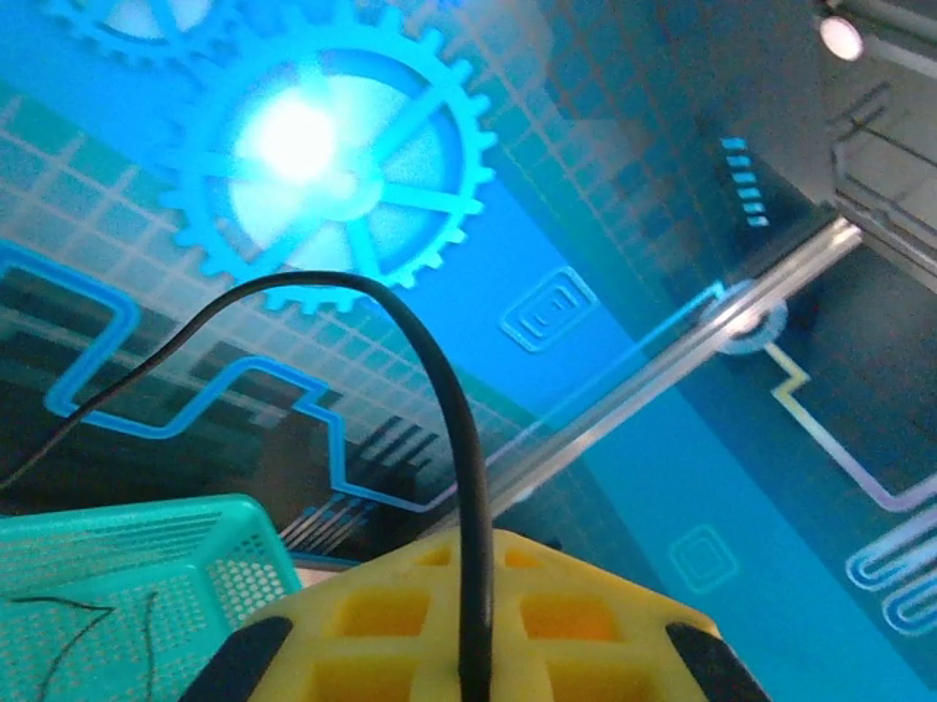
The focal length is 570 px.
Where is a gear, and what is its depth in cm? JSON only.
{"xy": [372, 220], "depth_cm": 53.1}
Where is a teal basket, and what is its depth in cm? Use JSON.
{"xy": [157, 578], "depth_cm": 65.6}
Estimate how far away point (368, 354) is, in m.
0.652
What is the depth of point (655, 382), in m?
0.898
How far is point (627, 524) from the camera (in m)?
0.866
